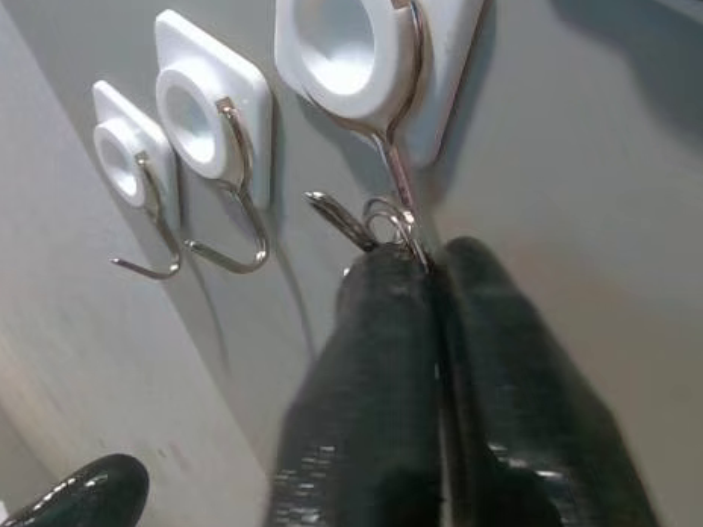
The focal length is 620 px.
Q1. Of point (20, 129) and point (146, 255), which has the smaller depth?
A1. Point (146, 255)

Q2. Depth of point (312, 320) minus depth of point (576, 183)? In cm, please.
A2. 8.5 centimetres

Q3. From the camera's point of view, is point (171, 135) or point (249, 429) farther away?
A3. Point (249, 429)

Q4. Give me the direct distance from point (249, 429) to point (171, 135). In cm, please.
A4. 15.1 centimetres

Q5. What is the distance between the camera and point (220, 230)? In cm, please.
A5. 19.3 centimetres

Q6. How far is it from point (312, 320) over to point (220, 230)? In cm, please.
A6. 4.3 centimetres

